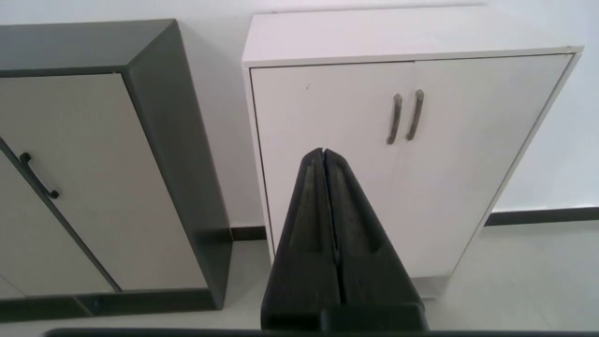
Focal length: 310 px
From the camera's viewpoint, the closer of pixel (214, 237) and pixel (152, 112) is pixel (152, 112).
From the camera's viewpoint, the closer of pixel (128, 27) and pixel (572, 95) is pixel (128, 27).
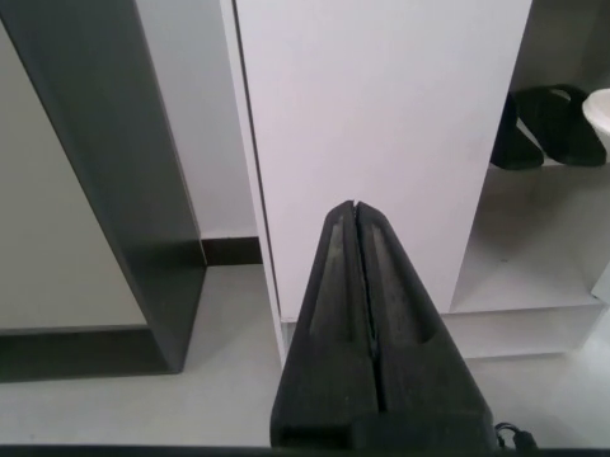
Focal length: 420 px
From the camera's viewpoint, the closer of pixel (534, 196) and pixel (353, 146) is pixel (353, 146).
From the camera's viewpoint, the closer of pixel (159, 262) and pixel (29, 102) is pixel (29, 102).
